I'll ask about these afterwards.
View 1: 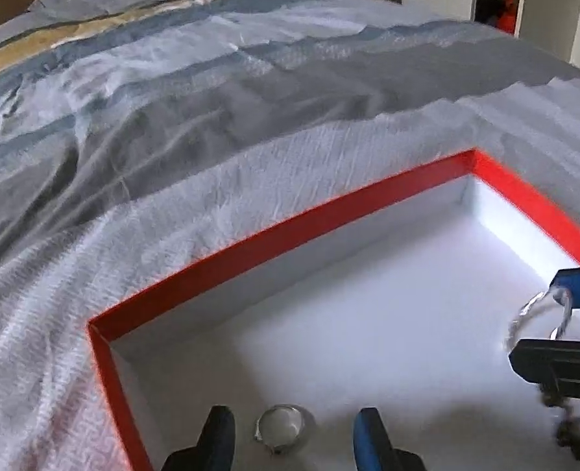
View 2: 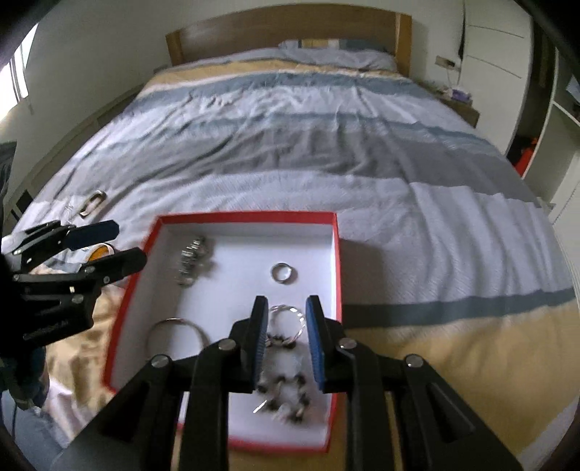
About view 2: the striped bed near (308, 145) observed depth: 35 cm
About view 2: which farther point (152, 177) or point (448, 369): Point (152, 177)
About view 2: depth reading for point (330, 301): 19 cm
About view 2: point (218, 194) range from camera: 30 cm
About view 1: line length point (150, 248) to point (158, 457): 12 cm
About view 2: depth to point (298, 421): 13 cm
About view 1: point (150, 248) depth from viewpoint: 21 cm
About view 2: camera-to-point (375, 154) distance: 32 cm
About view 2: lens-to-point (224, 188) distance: 30 cm
